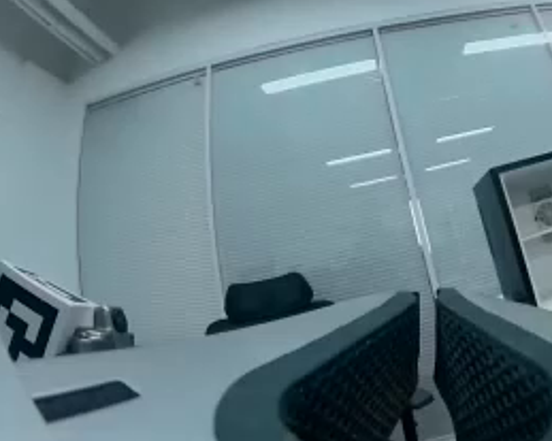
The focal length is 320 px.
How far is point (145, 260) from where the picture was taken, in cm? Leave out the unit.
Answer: 210.4
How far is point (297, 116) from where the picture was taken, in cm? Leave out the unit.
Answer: 184.8
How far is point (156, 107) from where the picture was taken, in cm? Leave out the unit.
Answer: 224.9
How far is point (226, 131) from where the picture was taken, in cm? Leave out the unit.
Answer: 200.9
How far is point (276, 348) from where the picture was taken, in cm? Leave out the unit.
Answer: 8.9
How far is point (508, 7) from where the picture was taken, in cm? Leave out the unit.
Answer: 137.5
